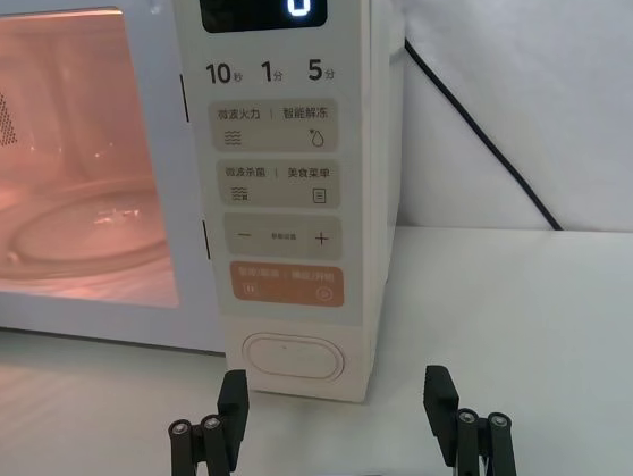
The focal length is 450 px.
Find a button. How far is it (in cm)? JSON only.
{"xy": [294, 358], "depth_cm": 24.7}
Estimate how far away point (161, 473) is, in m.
0.233
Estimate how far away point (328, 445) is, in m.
0.245
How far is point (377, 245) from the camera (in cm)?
24.5
